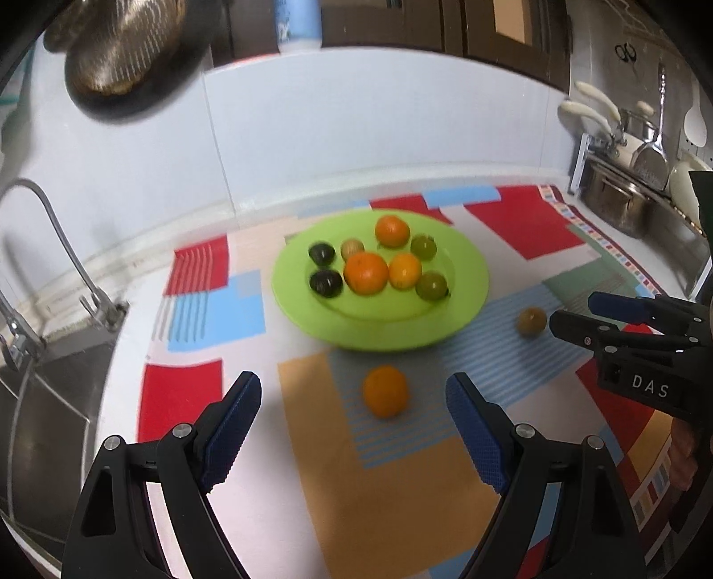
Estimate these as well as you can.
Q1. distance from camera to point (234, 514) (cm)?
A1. Roughly 12.7 centimeters.

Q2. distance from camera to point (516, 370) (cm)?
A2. 19.2 centimeters, roughly.

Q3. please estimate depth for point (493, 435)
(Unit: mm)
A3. 68 millimeters.

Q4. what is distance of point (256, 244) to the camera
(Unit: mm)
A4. It's 335 millimeters away.

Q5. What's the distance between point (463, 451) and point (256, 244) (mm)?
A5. It comes to 322 millimeters.

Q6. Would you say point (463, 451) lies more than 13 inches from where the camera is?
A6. Nope.

